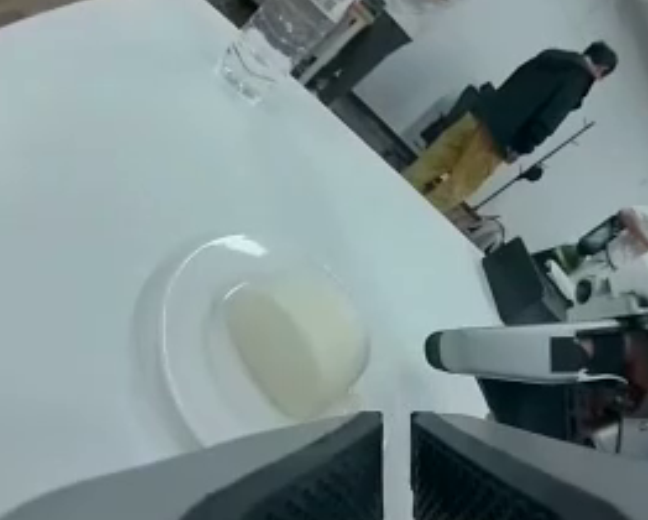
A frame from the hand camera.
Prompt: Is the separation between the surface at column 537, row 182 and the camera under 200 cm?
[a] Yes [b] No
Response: [b] No

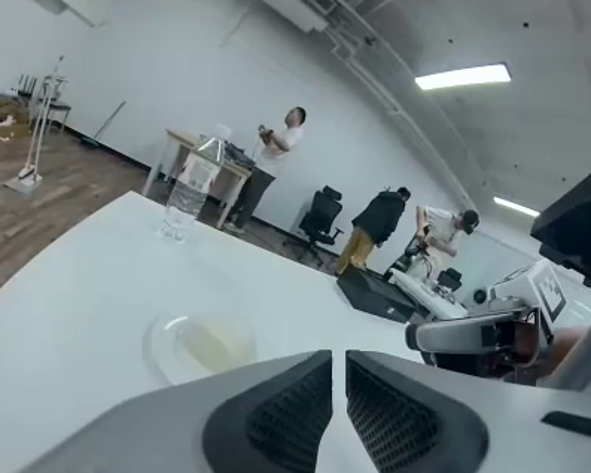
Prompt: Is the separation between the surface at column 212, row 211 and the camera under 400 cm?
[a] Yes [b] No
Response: [a] Yes

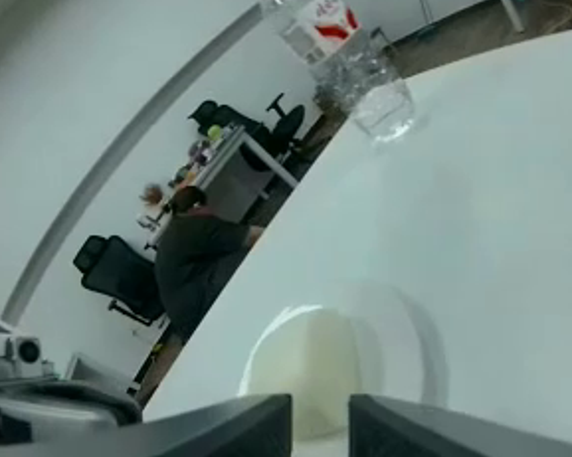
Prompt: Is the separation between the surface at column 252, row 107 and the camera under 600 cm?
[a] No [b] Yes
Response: [b] Yes

